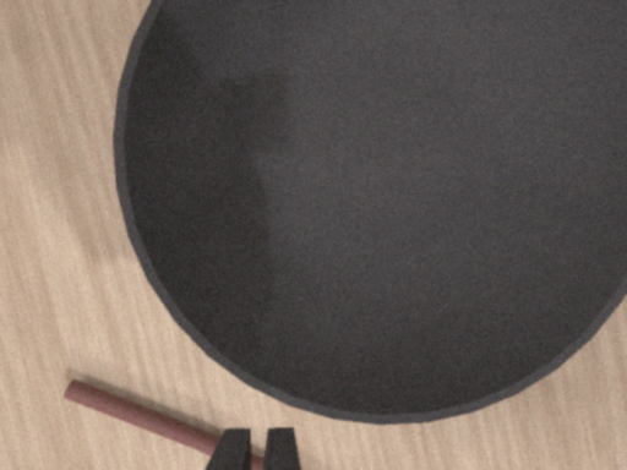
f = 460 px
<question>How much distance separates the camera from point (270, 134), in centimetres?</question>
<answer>15.6cm</answer>
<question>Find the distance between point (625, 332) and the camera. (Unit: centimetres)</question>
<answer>16.8cm</answer>
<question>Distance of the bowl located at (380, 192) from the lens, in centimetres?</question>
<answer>15.8cm</answer>
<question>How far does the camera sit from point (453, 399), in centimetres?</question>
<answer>13.3cm</answer>
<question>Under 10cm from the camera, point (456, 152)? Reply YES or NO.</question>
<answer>NO</answer>
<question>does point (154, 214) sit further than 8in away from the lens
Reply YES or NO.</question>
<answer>NO</answer>
